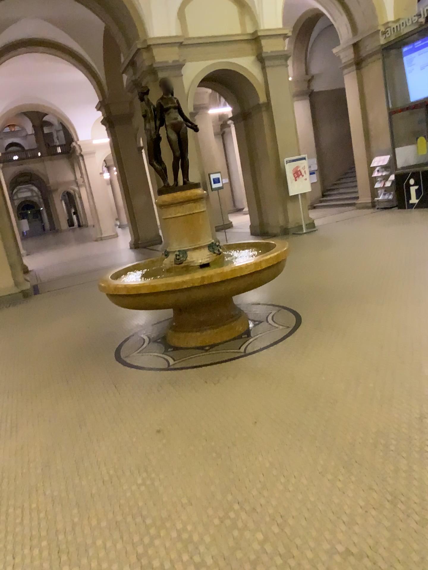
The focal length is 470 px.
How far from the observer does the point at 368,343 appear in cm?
388

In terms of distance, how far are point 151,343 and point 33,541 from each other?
104 inches

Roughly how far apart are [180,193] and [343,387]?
238 centimetres

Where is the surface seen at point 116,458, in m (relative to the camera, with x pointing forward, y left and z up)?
(2.81, 0.58, -1.07)

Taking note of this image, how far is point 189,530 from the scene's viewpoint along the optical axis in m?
2.12

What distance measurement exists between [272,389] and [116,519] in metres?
1.45

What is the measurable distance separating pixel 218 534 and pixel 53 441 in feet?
5.17

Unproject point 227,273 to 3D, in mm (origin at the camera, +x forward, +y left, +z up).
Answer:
(4066, -124, 42)

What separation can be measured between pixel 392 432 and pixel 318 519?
0.77 meters

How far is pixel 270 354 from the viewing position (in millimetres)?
4074

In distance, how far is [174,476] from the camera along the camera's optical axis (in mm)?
2531

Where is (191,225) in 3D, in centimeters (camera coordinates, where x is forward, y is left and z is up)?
(460, 21, 52)

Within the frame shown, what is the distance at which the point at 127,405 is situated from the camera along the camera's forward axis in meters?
3.54

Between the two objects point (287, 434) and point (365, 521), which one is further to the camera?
point (287, 434)

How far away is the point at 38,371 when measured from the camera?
15.3ft

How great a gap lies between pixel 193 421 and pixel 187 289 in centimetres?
119

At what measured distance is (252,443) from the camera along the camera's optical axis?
272 centimetres

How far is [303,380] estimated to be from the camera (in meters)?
3.42

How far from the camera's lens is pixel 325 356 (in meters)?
3.78
